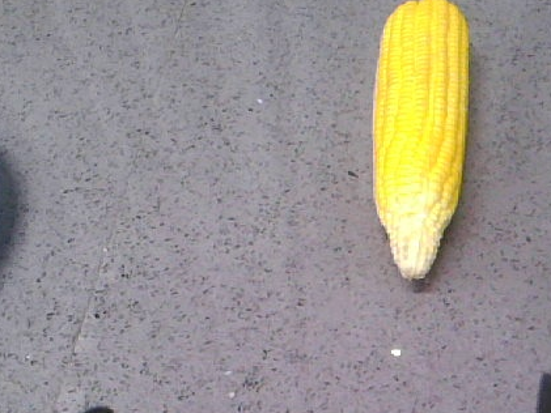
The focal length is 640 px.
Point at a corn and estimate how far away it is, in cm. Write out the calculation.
Position in the image: (424, 46)
Edges: (374, 136), (465, 139)
Size in the image = √((465 - 374)² + (139 - 136)²) = 91 px
Real size ≈ 4.5 cm
Depth = focal length · real size / size in the image = 640 · 4.5 / 91 = 31.6 cm
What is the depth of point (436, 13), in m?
0.360
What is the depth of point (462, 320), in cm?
30.2
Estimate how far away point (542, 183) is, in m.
0.349
